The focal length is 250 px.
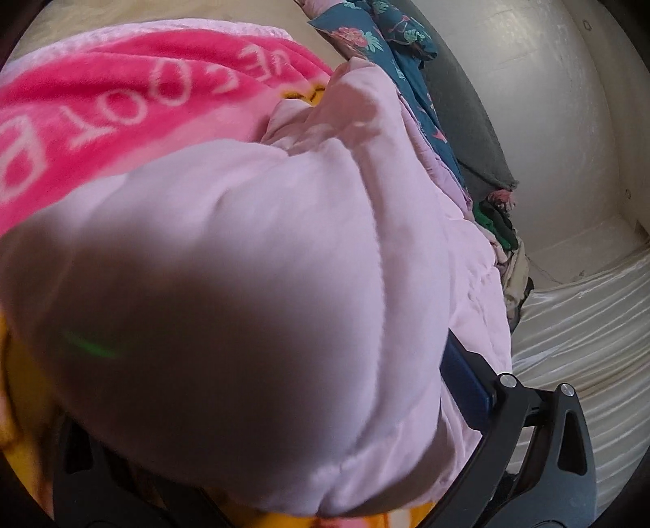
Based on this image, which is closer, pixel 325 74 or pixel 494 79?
pixel 325 74

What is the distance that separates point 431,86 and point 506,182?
0.982 meters

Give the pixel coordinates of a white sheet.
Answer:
(588, 325)

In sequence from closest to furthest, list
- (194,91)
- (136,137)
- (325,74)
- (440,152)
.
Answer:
(136,137) → (194,91) → (325,74) → (440,152)

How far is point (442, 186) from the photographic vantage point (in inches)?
40.47

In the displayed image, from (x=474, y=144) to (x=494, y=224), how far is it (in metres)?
0.623

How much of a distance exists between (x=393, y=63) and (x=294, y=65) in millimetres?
880

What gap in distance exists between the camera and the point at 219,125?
0.478 feet

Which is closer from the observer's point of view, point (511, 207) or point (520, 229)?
point (511, 207)

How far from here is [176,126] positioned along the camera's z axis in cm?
11.7

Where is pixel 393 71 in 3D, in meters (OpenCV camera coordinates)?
(0.295, -0.792, 0.811)

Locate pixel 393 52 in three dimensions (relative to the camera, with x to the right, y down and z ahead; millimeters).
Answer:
(341, -1010, 879)

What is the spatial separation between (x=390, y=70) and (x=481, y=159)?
1195mm

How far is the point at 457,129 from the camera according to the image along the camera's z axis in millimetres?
1460

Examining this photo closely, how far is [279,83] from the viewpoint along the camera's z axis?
22.0 centimetres

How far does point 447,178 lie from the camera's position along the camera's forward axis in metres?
1.041

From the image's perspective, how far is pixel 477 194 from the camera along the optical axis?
1.697 metres

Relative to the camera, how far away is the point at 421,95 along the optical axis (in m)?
0.981
